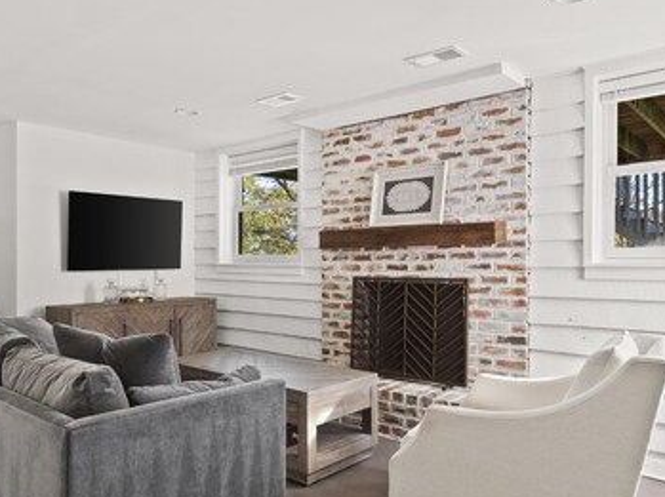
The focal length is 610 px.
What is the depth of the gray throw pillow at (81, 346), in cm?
278.1
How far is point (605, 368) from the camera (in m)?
2.334
